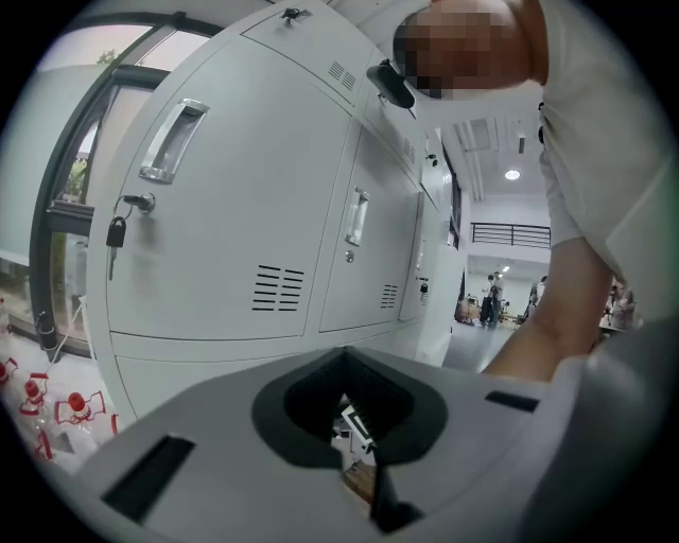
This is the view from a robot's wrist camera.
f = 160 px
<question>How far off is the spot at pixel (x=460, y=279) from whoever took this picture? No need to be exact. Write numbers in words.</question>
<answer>Nine hundred eighty-six millimetres</answer>
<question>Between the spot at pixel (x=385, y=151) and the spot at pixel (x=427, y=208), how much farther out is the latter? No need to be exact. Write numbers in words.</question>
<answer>One hundred eighty-nine millimetres</answer>
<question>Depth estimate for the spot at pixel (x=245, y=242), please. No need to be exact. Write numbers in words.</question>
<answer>One hundred sixty-nine millimetres</answer>
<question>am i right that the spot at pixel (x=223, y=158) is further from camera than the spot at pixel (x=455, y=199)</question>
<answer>No</answer>
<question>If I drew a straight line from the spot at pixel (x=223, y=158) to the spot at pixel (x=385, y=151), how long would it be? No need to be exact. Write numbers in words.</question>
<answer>Three hundred forty-three millimetres</answer>
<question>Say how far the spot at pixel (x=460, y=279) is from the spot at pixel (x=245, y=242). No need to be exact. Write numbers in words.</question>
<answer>One thousand two hundred sixty-three millimetres</answer>
